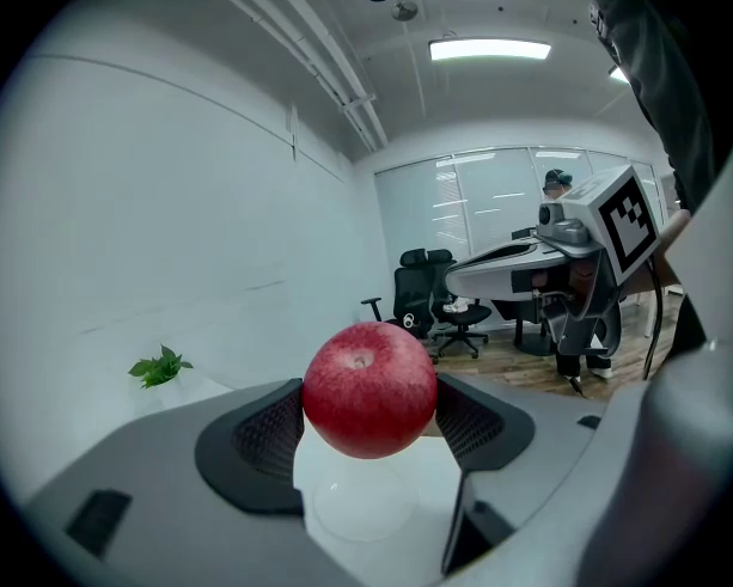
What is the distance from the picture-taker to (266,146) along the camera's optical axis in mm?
904

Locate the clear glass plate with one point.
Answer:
(364, 508)

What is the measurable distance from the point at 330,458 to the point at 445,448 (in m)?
0.210

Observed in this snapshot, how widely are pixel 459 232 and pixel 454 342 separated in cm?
145.2

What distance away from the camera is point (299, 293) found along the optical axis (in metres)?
1.204

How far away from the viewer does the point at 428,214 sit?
2.273m

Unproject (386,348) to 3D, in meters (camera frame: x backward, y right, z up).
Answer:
(-0.074, 0.009, -0.023)

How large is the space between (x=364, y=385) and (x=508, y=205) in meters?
2.871

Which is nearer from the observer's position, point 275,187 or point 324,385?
point 324,385

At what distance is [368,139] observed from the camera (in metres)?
1.945

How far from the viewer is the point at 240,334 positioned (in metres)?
0.765

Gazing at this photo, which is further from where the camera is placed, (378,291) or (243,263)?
(378,291)

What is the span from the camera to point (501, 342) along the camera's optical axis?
183.2 centimetres

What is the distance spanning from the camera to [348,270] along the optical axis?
195.5 cm

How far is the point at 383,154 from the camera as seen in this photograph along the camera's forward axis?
7.298ft

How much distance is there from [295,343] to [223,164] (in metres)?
1.133

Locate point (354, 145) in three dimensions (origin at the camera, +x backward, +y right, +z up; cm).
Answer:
(-230.7, -18.3, 229.0)

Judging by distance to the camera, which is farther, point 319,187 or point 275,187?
point 319,187
